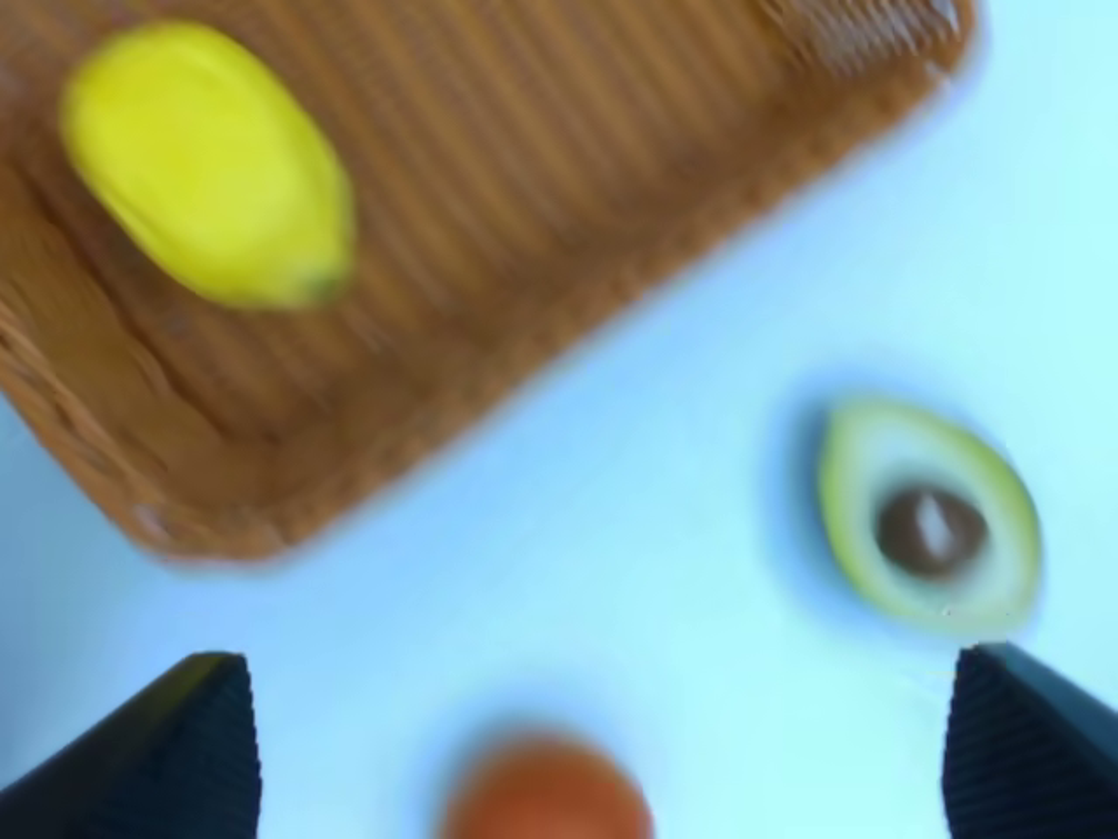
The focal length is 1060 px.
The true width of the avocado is 3.0 in.
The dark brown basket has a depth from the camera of 13.9 in.
